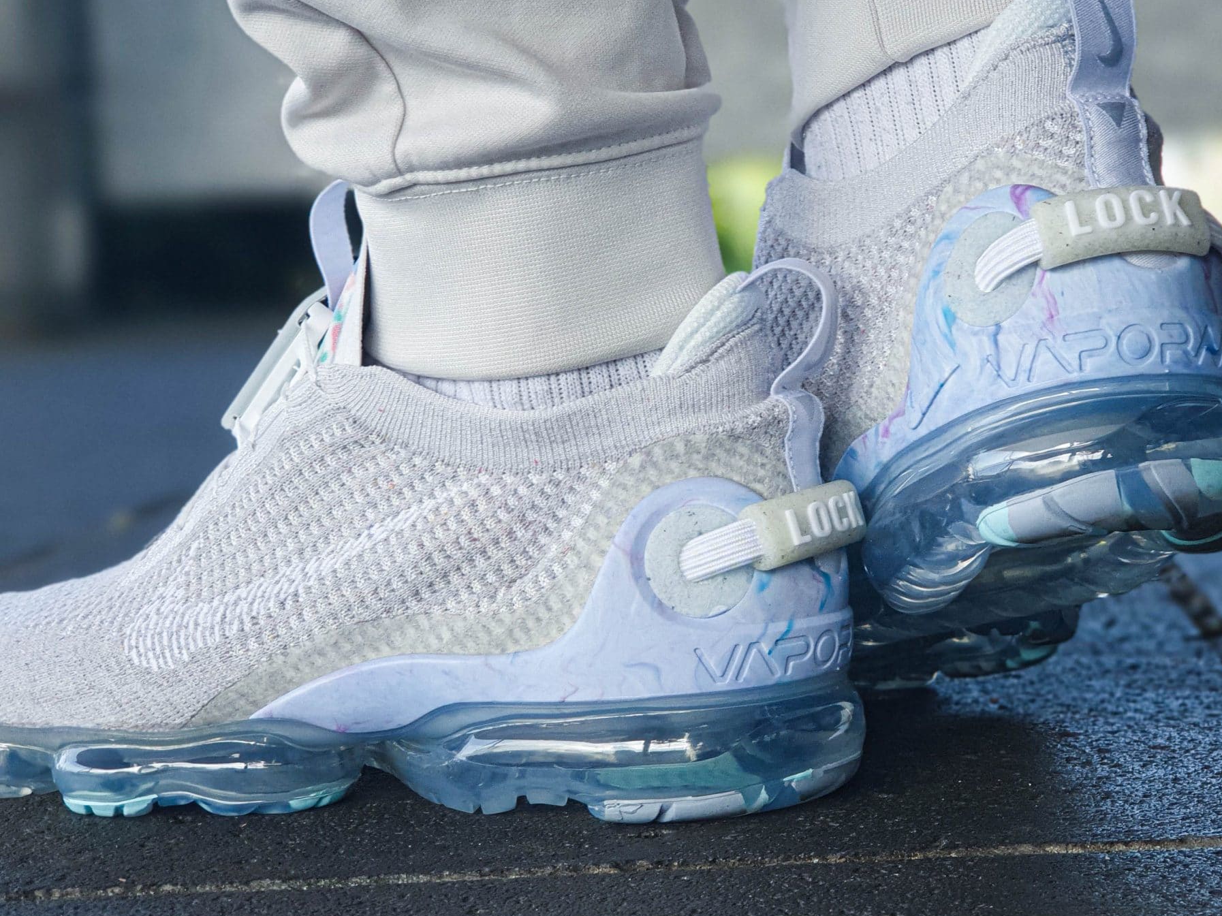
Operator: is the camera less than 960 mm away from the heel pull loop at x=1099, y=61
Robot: Yes
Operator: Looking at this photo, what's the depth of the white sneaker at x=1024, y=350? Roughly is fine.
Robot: 566 mm
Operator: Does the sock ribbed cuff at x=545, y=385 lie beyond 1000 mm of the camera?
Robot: No
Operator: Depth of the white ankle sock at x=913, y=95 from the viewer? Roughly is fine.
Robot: 619 mm
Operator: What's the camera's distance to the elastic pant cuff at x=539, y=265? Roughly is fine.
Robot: 577 mm
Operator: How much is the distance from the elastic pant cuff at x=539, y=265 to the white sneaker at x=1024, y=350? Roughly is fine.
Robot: 125 mm
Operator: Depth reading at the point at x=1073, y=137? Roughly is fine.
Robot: 575 mm
